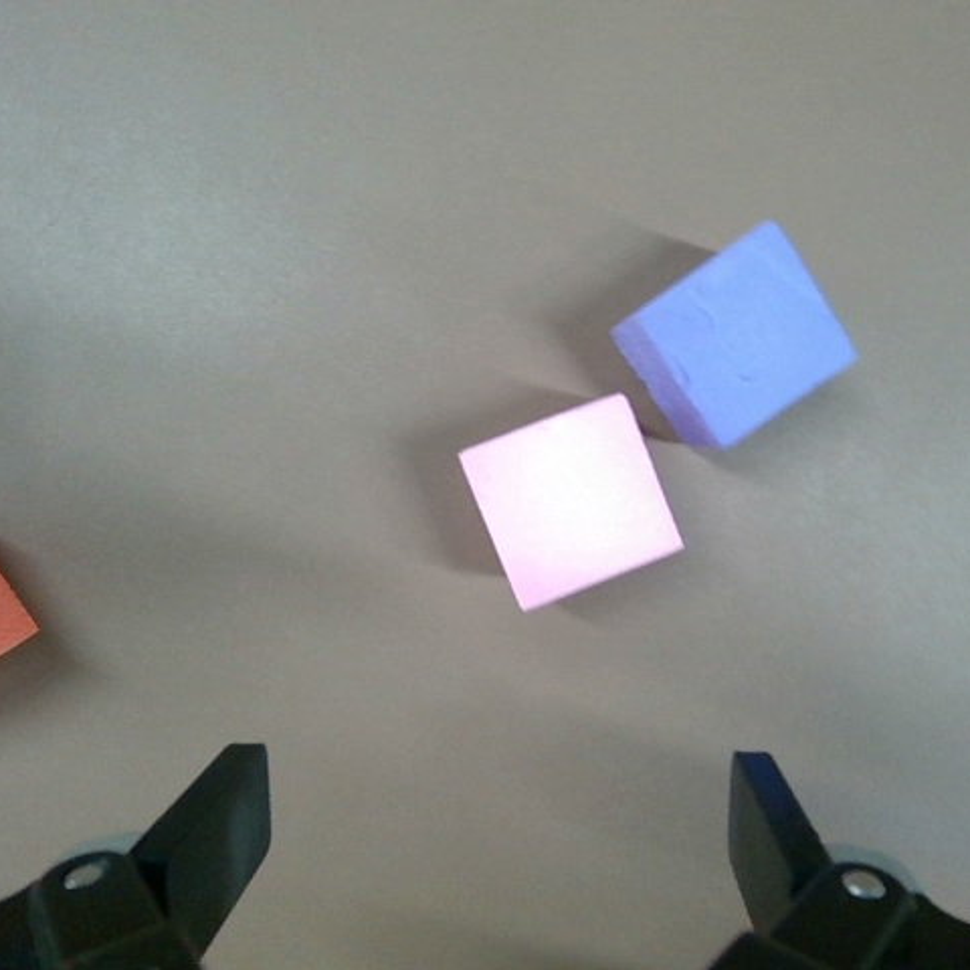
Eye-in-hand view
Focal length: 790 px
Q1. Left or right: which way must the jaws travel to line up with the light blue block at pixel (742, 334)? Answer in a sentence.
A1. The side of the gripper that the light blue block at pixel (742, 334) is on is the right.

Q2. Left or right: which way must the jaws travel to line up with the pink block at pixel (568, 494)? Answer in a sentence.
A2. The side of the gripper that the pink block at pixel (568, 494) is on is the right.

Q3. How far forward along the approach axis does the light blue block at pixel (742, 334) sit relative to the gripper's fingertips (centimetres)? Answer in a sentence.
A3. Depth-wise, along the approach, the light blue block at pixel (742, 334) lies in front of the fingers by 12.0 cm.

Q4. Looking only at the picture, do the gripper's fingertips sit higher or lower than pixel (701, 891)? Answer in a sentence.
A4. In the picture, the gripper's fingertips appear higher than pixel (701, 891).

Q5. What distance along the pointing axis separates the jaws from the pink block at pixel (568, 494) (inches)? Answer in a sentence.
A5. The gripper's remaining advance to be level with the pink block at pixel (568, 494) is 4.4 in.

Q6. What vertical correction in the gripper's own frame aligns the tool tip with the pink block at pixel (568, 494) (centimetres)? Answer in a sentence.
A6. The up/down offset of the pink block at pixel (568, 494) from the tool axis, in the gripper's frame, is 5.3 cm up.

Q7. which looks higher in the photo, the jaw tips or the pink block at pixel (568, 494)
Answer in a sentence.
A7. In the photo, the pink block at pixel (568, 494) appears higher than the jaw tips.

